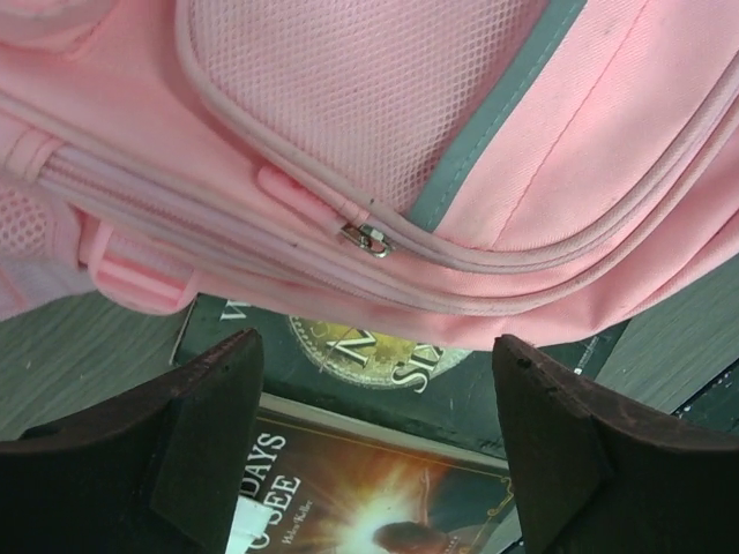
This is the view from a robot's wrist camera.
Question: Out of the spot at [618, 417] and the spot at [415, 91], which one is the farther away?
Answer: The spot at [415, 91].

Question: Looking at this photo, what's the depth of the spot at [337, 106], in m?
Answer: 0.152m.

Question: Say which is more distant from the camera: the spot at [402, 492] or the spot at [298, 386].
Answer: The spot at [402, 492].

